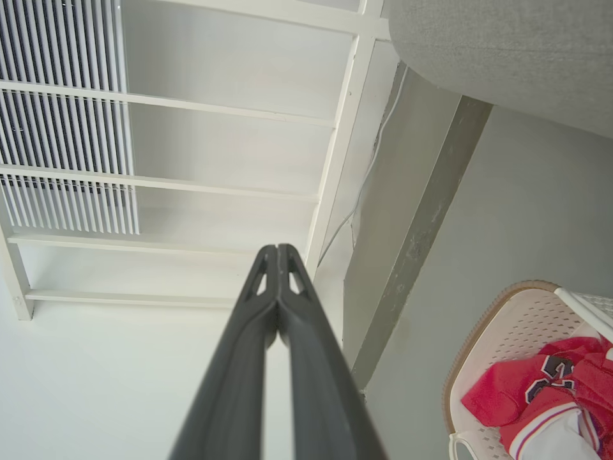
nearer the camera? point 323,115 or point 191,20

Depth-wise, of point 323,115 and point 191,20, the nearer is point 191,20.

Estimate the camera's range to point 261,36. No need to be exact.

The image puts point 261,36 at a depth of 0.83 m.

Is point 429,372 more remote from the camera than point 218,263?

No.

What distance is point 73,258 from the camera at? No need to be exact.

The depth of point 73,258 is 0.90 m.

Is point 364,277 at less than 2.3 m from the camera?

Yes.

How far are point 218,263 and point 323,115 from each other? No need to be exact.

The Euclidean distance from point 218,263 to point 323,115 measures 0.58 m.

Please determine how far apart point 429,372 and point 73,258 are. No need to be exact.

From point 429,372 to point 73,258 it is 1.05 m.

